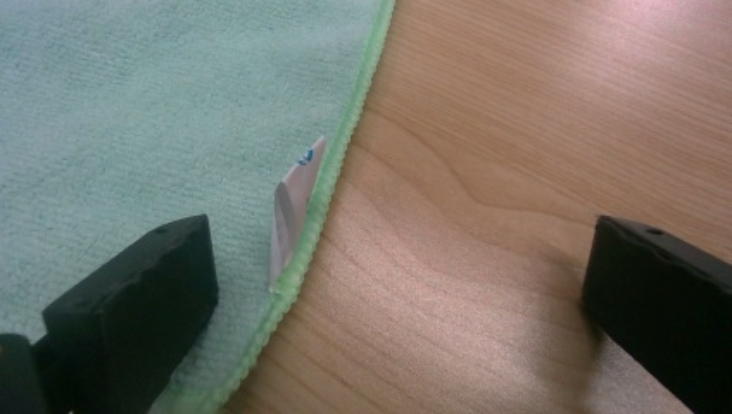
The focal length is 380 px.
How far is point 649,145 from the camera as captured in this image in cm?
11.6

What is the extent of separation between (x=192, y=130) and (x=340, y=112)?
46 millimetres

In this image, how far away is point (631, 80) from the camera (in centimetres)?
12.8

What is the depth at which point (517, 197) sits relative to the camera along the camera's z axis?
0.109 m

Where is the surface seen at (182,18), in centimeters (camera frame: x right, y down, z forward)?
(-7.0, -7.3, 14.3)

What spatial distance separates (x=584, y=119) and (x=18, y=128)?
0.173m

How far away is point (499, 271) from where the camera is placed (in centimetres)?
9.9

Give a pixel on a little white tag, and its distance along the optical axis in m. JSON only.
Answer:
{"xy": [292, 207], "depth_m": 0.090}

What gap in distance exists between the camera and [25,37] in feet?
0.456

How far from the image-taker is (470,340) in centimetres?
9.1

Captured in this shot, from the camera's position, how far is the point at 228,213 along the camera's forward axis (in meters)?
0.096

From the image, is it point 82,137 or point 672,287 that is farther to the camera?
point 82,137

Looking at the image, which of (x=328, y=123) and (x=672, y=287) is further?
(x=328, y=123)

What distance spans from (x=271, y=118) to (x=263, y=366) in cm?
7.5

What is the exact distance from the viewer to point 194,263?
0.248 ft

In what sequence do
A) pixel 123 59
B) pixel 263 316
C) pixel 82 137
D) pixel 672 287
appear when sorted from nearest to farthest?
pixel 672 287, pixel 263 316, pixel 82 137, pixel 123 59

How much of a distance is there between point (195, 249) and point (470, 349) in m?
0.067

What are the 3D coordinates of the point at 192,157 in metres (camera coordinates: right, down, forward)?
(-0.048, -0.014, 0.104)
